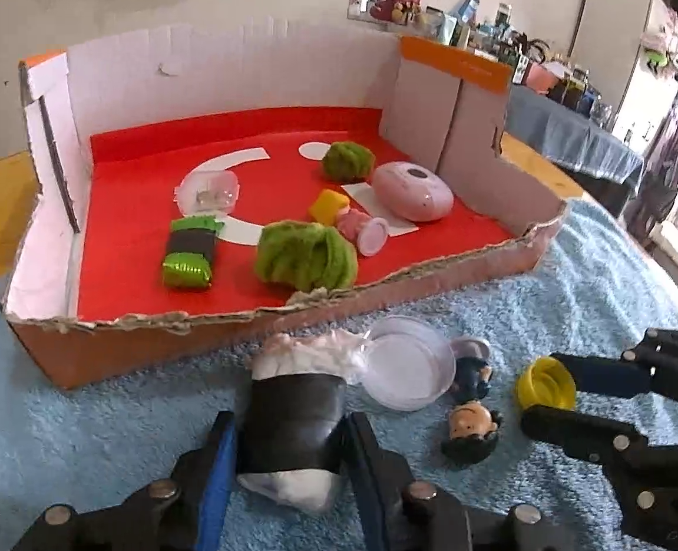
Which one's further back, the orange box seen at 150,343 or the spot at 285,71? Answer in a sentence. That's the spot at 285,71.
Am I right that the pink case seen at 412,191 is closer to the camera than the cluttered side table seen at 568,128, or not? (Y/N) Y
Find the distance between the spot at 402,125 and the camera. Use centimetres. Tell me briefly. 32.1 centimetres.
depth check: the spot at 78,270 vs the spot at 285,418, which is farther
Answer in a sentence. The farther one is the spot at 78,270.
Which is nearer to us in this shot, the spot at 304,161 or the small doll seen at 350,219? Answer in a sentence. The small doll seen at 350,219 is nearer the lens.
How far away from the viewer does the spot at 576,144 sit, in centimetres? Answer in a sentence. It's roughly 101.8 centimetres from the lens.
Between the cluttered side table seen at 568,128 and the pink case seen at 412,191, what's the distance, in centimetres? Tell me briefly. Roughly 113.0 centimetres in a straight line.
